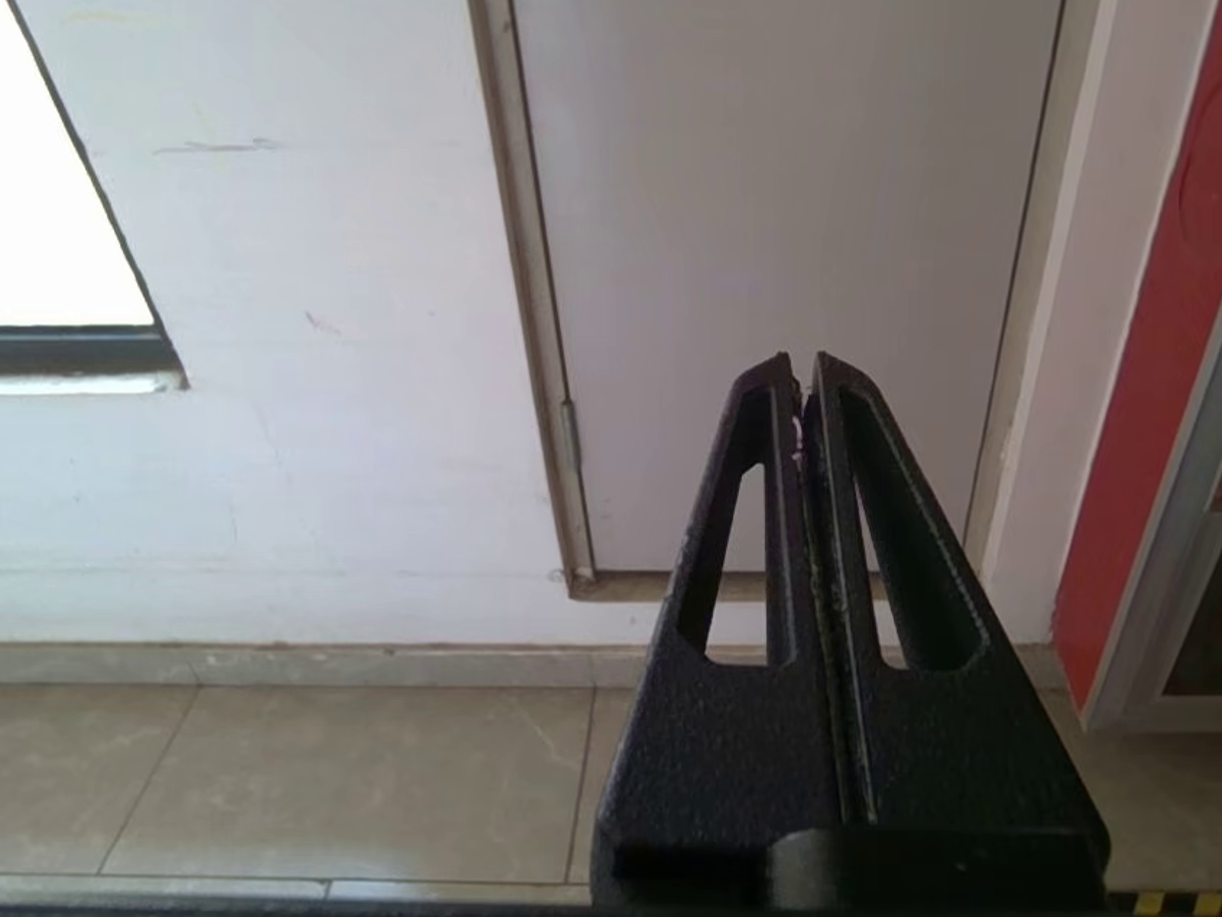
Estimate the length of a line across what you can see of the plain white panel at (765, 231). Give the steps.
Actual span ≈ 51.2 cm
Endpoints: (547, 231), (1020, 231)
Span in pixels = 1020 - 547 = 473 px
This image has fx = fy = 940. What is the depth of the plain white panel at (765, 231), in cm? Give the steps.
Depth = focal length * actual span / span in pixels = 940 * 51.2 / 473 = 101.8 cm
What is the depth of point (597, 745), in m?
1.351
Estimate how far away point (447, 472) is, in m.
1.210
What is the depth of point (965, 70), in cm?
90.7
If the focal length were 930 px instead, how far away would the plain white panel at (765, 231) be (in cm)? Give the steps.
Depth = focal length * actual span / span in pixels = 930 * 51.2 / 473 = 100.7 cm
